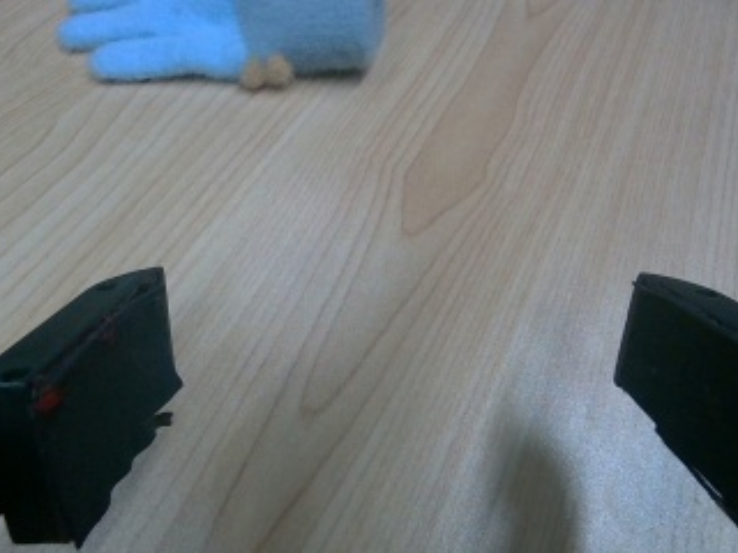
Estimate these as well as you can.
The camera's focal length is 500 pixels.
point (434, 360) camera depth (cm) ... 12
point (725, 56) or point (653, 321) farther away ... point (725, 56)
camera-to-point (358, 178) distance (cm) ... 16
